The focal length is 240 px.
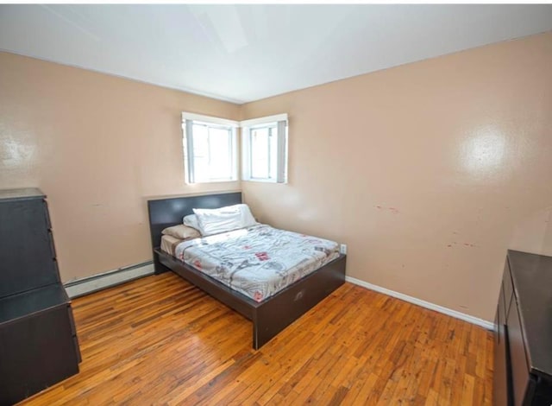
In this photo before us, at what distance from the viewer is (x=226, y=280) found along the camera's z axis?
2.16m

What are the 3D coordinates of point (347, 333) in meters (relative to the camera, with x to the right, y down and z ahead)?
(0.61, 1.11, 2.07)

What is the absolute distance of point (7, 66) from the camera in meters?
2.09

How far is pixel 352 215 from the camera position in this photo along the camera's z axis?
2.88 meters

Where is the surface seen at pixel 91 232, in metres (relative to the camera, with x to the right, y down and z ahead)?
(-2.02, 0.33, 2.66)

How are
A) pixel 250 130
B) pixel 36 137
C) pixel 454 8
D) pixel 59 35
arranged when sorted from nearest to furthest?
pixel 454 8 < pixel 59 35 < pixel 36 137 < pixel 250 130

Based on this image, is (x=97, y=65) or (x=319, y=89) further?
(x=319, y=89)

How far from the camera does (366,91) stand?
262cm

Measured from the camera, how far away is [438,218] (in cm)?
232

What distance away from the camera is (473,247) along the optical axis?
216 centimetres

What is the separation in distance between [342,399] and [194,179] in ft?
9.74

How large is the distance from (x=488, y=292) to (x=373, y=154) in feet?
5.34

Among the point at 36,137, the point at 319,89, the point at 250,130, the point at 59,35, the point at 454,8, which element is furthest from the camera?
the point at 250,130

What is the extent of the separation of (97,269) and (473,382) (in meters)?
3.52

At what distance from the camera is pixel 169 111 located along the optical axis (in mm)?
3146

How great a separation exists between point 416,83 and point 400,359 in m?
2.40

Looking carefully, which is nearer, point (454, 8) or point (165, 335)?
point (454, 8)

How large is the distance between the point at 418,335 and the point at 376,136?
6.31 feet

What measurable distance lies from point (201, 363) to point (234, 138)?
10.3ft

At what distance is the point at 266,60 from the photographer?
7.65 ft

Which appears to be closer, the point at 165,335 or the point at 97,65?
the point at 165,335

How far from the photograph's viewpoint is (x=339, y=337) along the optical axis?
2.03m

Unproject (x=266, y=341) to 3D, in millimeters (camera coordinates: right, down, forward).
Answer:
(-80, 1111, 1948)
